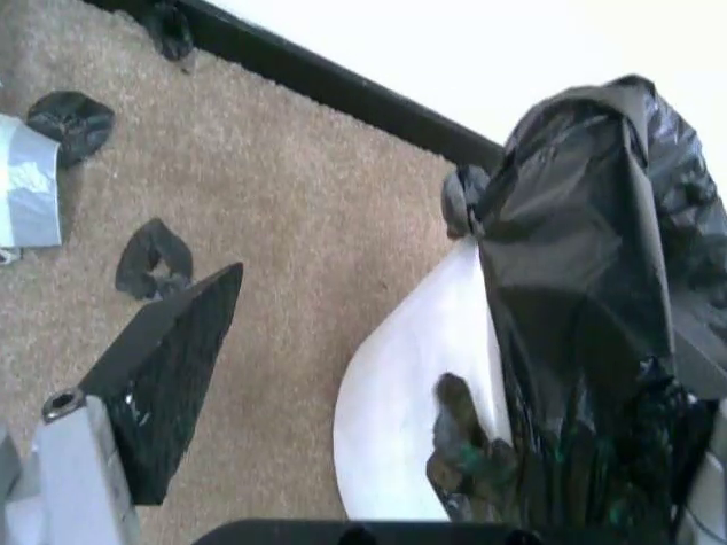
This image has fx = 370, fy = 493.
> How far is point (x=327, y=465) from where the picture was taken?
382 millimeters
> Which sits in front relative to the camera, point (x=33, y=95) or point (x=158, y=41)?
Point (x=33, y=95)
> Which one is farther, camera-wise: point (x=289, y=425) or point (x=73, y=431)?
Point (x=289, y=425)
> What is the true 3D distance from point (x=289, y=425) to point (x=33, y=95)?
342 millimeters
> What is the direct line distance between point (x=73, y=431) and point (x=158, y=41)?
446 millimeters
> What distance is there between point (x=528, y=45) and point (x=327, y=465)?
419 millimeters
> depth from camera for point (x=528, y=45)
430 millimeters
